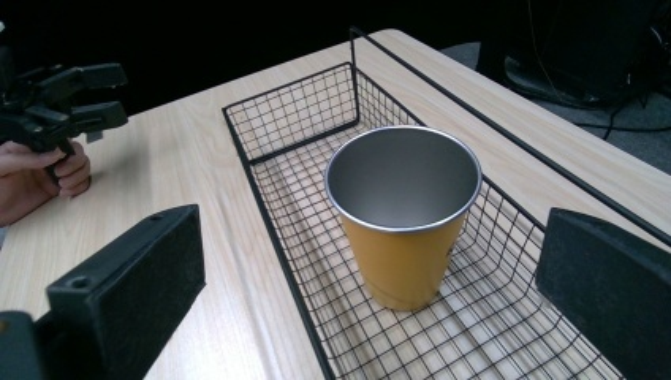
What is the depth value of pixel [423, 355]?
(A) 105.1 cm (B) 22.9 cm (C) 49.1 cm (D) 225.1 cm
(B) 22.9 cm
Say the depth of pixel [287, 230].
(A) 32.4 cm (B) 17.9 cm (C) 58.6 cm
(A) 32.4 cm
Which is nearest the camera out of pixel [75, 189] and pixel [258, 320]?
(A) pixel [258, 320] (B) pixel [75, 189]
(A) pixel [258, 320]
Quick one: depth of pixel [575, 22]?
(A) 385.8 cm (B) 650.6 cm (C) 135.7 cm (D) 228.8 cm
(C) 135.7 cm
I'd like the distance from the camera to pixel [575, 73].
(A) 144.2 cm (B) 32.1 cm (C) 68.1 cm
(A) 144.2 cm
How far away from the viewer does pixel [89, 241] sit?
(A) 9.8 cm (B) 15.0 cm (C) 22.9 cm (D) 34.9 cm
(D) 34.9 cm
From pixel [575, 73], how far is pixel [287, 230]?
(A) 96.5 cm (B) 162.9 cm
(B) 162.9 cm
